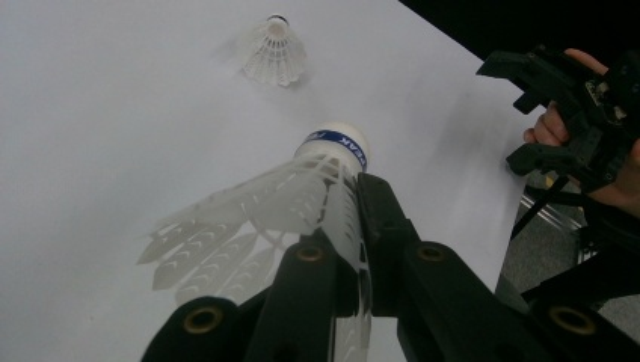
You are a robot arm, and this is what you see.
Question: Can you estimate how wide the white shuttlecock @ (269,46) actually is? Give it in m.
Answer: 0.062 m.

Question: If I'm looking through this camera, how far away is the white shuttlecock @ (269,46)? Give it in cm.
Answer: 34.0 cm.

